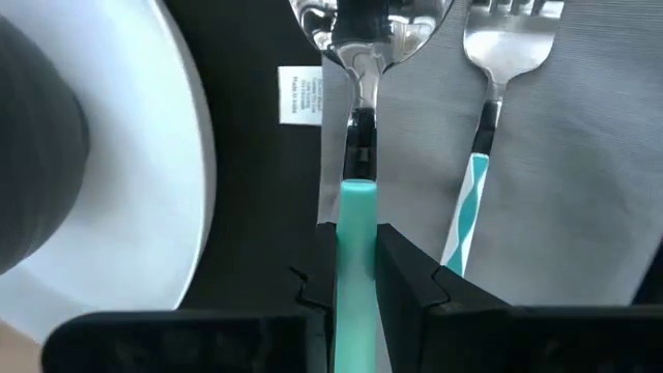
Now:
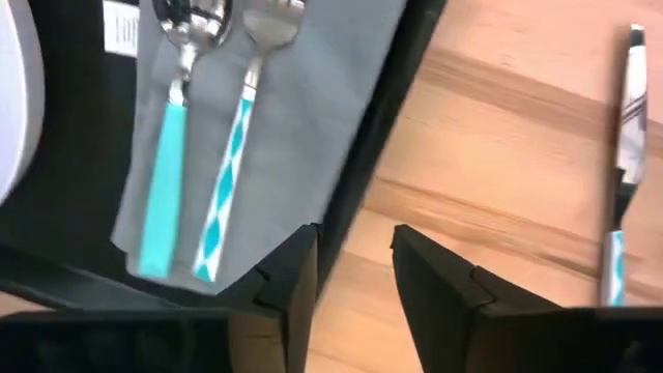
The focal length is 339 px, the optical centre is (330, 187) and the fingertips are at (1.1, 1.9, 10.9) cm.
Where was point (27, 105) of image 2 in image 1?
[204, 193]
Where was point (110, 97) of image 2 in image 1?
[287, 176]
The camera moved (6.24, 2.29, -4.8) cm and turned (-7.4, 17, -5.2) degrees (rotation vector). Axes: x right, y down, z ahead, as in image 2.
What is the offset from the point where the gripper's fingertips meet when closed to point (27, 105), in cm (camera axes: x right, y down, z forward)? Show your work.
Match in image 1: (204, 193)
Lens distortion: too large to triangulate
Depth by eye ≈ 18.1 cm
Right of the camera ≈ -16.4 cm
Down from the camera ≈ -4.4 cm
From the fingertips = (right, down, depth) - fingertips = (-16.4, -4.4, 18.1) - (1.1, 1.9, 10.9) = (-17.5, -6.3, 7.2) cm
Between the fingers? no
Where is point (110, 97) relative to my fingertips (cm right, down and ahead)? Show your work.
Match in image 1: (287, 176)
Lens distortion: small
Corrected for the turn = (287, 176) rotated by (7.4, -17, 5.2) degrees = (179, 119)
Disparity in x = 179 - 110 = 69 px
Pixels from centre = 179 - 330 = -151 px
Depth = (focal length · move right - pixels from centre · move ahead) / disparity = (339 · 6.24 - (-151) · (-4.8)) / 69 = (2115.36 - 724.8) / 69 = 1390.56 / 69 = 20.2 cm
Right of the camera = (x - centre x) · depth / focal length = (110 - 330) · 20.2 / 339 = -13.1 cm
Down from the camera = (y - centre y) · depth / focal length = (97 - 187) · 20.2 / 339 = -5.4 cm
From the fingertips = (right, down, depth) - fingertips = (-13.1, -5.4, 20.2) - (1.1, 1.9, 10.9) = (-14.2, -7.3, 9.3) cm
Between the fingers? no
